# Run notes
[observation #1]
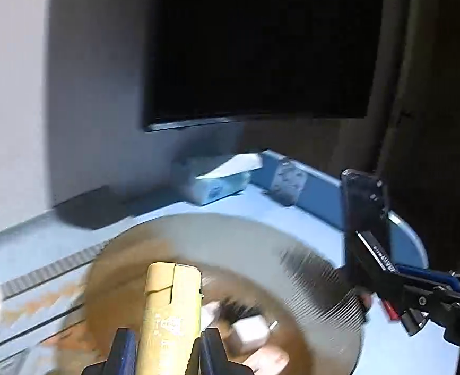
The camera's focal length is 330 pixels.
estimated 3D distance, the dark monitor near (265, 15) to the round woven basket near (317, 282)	15.7 inches
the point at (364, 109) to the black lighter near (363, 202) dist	29.8 inches
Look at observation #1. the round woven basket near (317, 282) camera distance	14.1 inches
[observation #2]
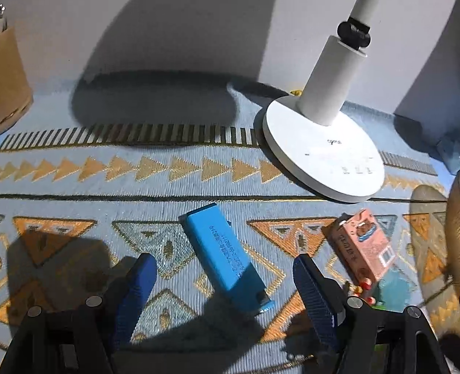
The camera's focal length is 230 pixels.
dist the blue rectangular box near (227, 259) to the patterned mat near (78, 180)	5.4 inches
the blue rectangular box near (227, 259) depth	5.2 inches
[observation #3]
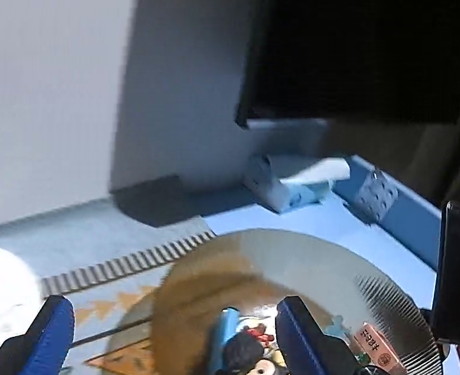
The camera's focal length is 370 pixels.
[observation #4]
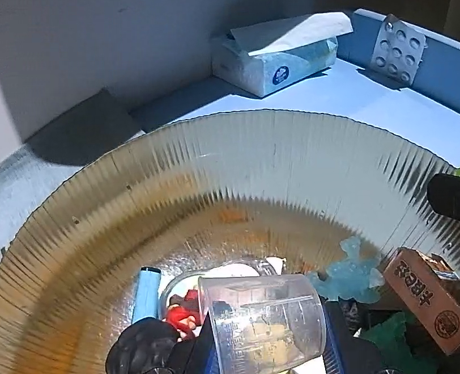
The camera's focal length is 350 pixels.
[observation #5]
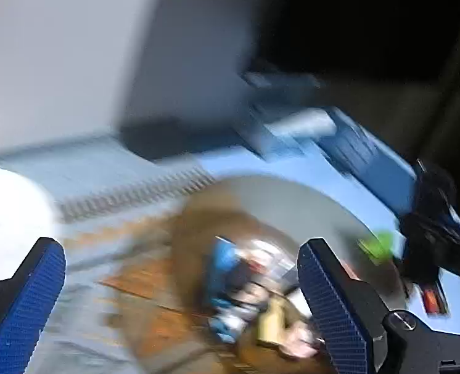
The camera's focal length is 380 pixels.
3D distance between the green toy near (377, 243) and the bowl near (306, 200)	4.2 inches
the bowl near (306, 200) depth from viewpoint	18.5 inches
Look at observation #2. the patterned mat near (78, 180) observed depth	6.2 inches
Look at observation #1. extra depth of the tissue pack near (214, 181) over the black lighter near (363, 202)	6.1 inches
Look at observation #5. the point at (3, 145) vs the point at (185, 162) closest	The point at (3, 145)
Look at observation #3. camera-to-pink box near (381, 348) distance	11.4 inches
